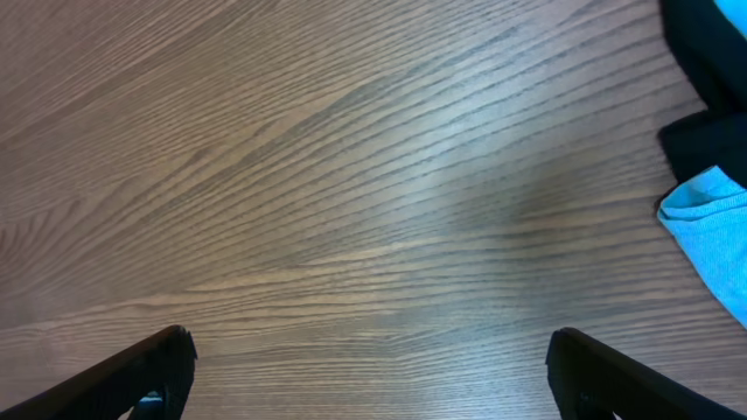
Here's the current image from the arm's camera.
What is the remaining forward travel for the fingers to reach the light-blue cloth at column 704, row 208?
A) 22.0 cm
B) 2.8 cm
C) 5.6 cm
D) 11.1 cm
D)
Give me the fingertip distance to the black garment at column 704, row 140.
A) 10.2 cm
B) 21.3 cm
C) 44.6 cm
B)
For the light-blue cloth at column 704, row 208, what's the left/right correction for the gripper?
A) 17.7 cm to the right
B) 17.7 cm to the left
A)
